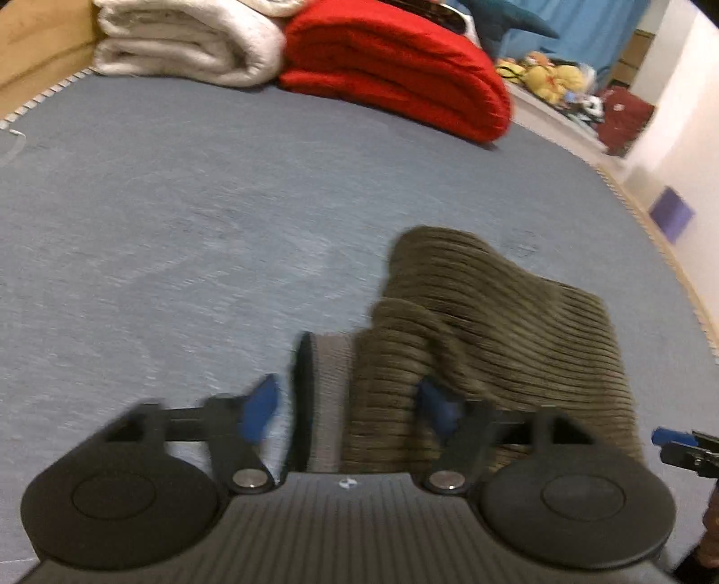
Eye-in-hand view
closer to camera (point 533,216 vs point 391,175)	point 391,175
greater camera distance (point 610,156, point 163,161)	point 610,156
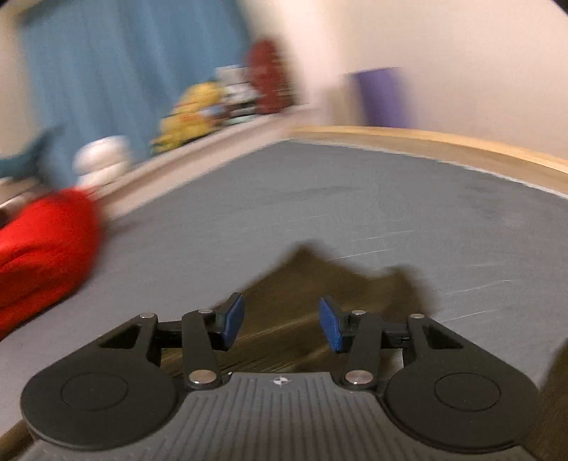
closer to camera (point 285,197 vs point 452,114)	point 285,197
greater camera distance (point 404,442, point 424,179)	point 424,179
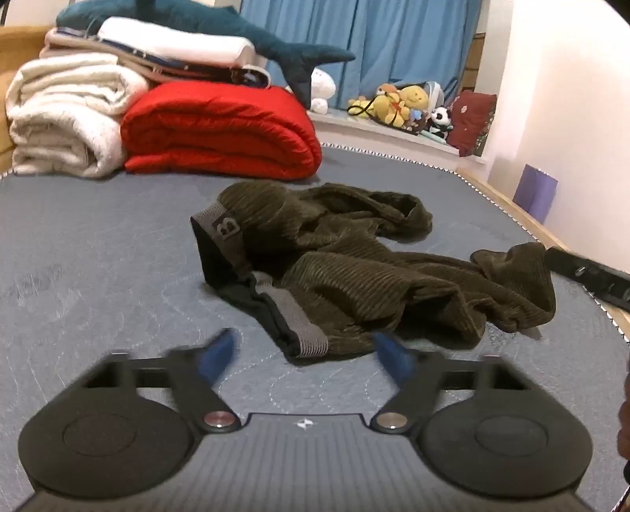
closer to camera (point 71,179 vs point 477,202)	point 71,179
greater camera distance (point 450,89, point 215,35)	point 450,89
